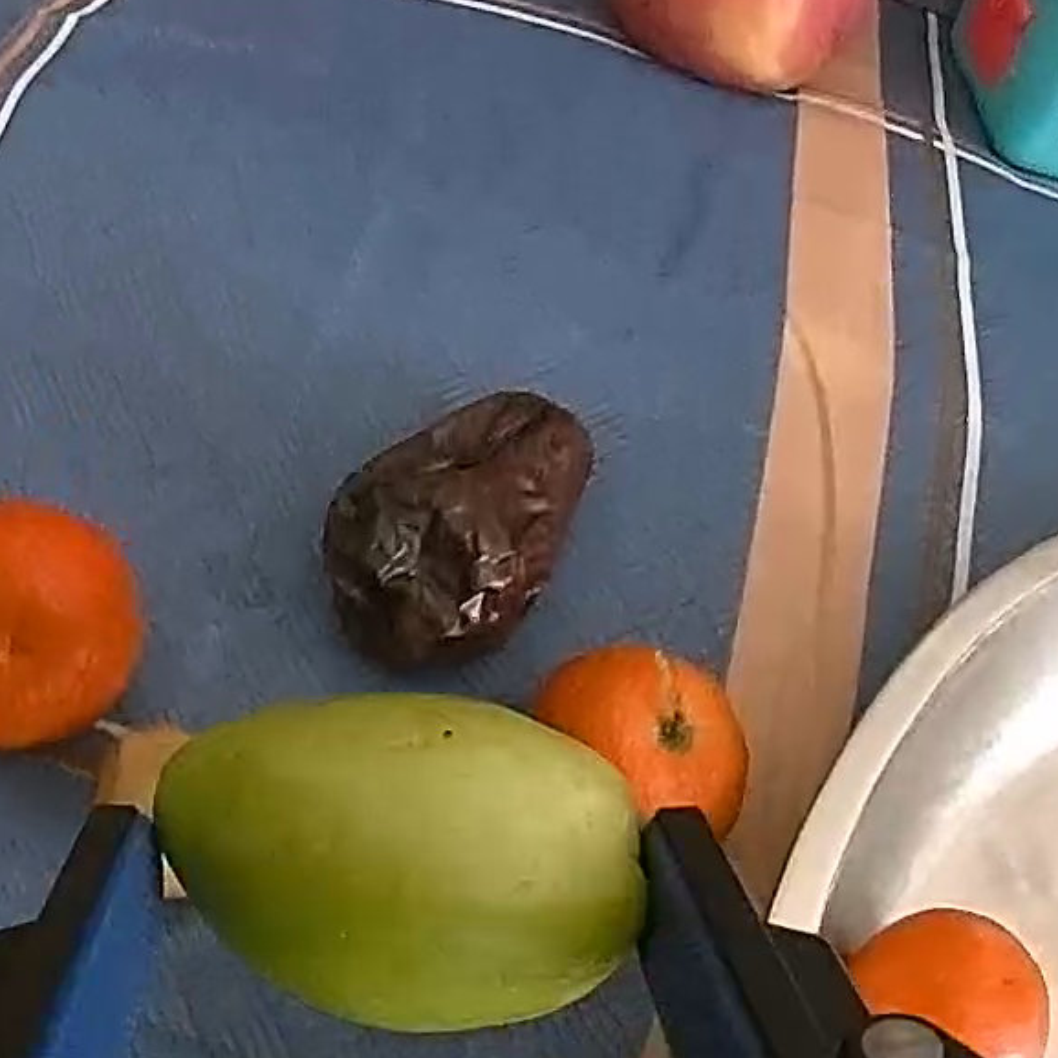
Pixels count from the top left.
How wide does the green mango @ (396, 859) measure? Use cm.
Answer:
Something like 3.5 centimetres.
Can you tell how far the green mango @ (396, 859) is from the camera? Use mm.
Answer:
Roughly 105 millimetres from the viewpoint.
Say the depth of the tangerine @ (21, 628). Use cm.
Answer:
It's about 16.1 centimetres away.
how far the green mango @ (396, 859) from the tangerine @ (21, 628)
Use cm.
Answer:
Close to 8.0 centimetres.
